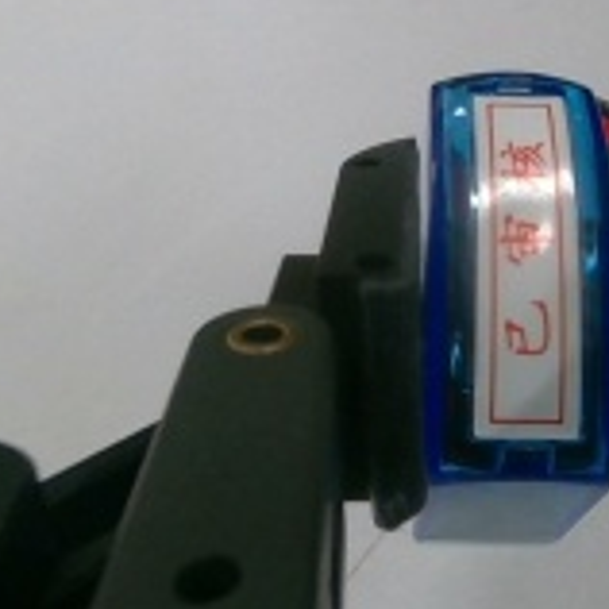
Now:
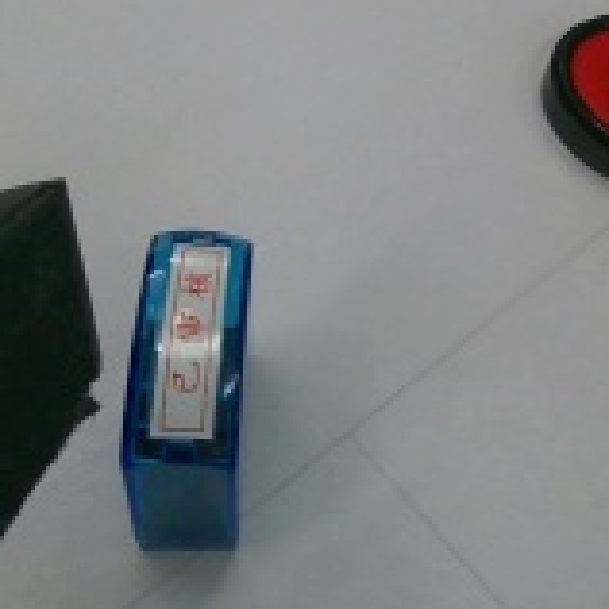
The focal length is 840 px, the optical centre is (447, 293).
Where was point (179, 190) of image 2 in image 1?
[125, 387]
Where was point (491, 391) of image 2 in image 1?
hidden
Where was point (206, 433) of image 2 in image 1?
moved
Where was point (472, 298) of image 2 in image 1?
hidden
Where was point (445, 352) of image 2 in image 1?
hidden
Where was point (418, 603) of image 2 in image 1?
out of view
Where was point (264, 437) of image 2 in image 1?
out of view
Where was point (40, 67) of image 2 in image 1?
out of view
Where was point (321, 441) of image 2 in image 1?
out of view
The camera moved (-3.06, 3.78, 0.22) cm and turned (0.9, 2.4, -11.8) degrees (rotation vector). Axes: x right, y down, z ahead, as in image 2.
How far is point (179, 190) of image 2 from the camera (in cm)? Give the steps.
In image 1: (125, 387)
Lens distortion: small
Without the rotation = (125, 387) rotated by (-0.9, -2.4, 11.8) degrees = (70, 329)
Parallax in y = 329 - 190 = 139 px
Pixels from centre = 329 - 293 = 36 px
Depth = (focal length · move down - pixels from centre · move ahead) / parallax = (840 · 3.78 - 36 · 0.22) / 139 = (3175.2 - 7.92) / 139 = 3167.28 / 139 = 22.8 cm
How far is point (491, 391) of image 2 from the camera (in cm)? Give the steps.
In image 1: hidden, so can't triangulate
Depth ≈ 21.8 cm
